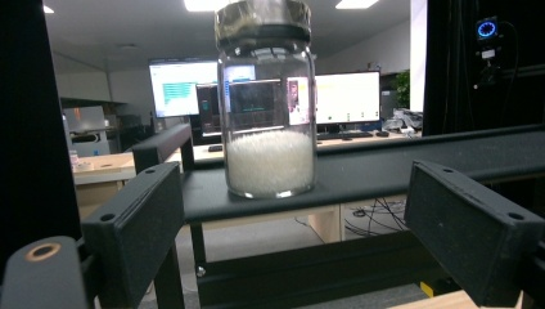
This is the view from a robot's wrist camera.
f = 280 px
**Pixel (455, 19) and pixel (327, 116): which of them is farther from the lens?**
Pixel (327, 116).

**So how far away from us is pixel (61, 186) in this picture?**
44.3 inches.

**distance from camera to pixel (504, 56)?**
40.0 inches.

